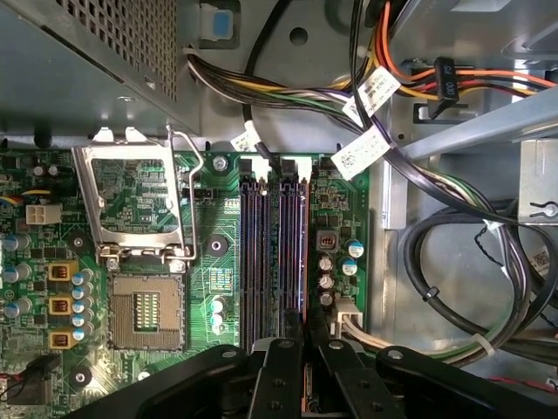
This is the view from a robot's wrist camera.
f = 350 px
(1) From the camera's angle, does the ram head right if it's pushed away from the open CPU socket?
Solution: yes
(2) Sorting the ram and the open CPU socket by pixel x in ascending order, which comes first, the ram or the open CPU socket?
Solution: the open CPU socket
